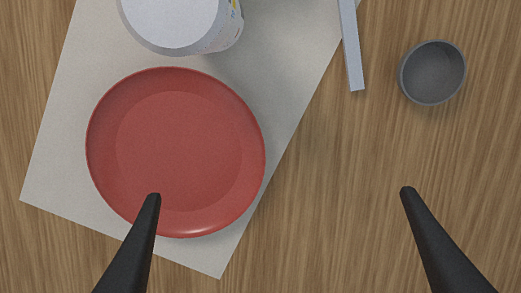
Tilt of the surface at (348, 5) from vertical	90 deg
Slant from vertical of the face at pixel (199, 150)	90 deg
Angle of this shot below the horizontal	74 deg
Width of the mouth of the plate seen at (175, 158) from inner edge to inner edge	6 inches
